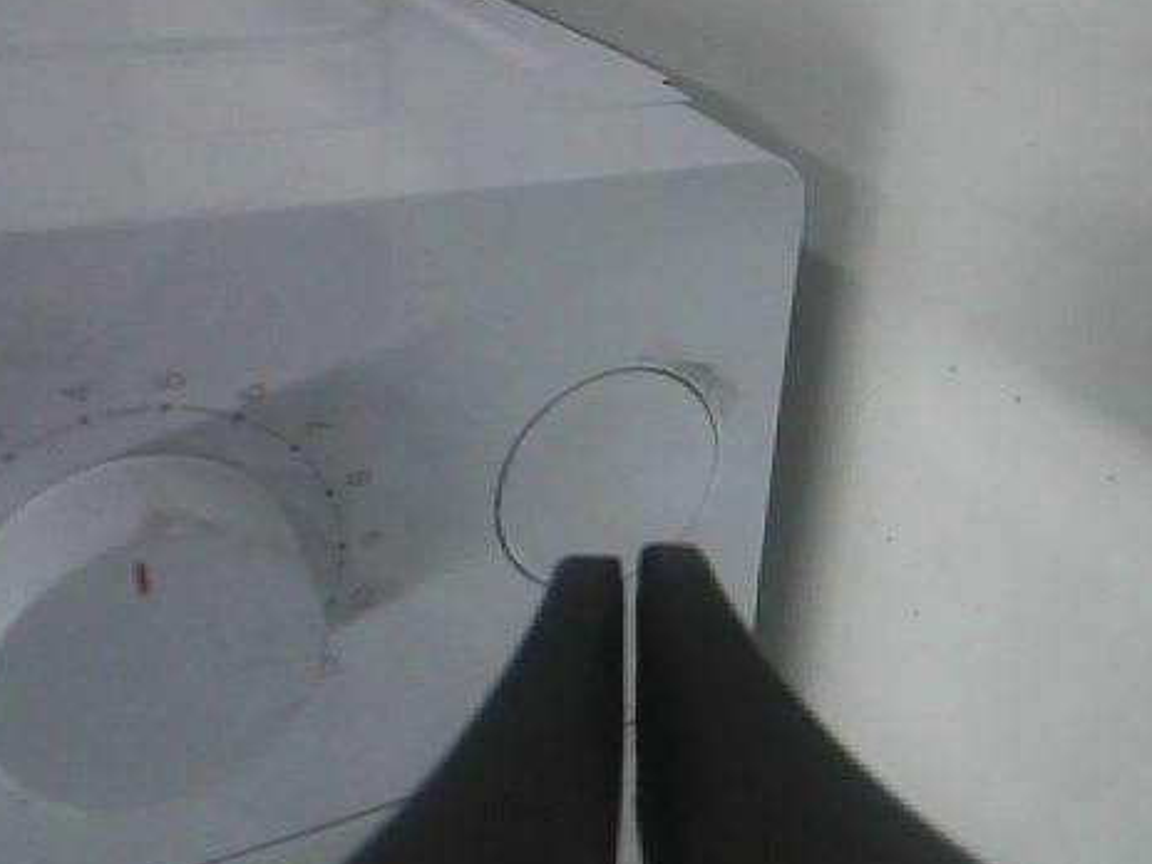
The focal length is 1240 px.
To grasp the round button seen at (x=609, y=468), what opening width is needed? [centimeters] 3.4
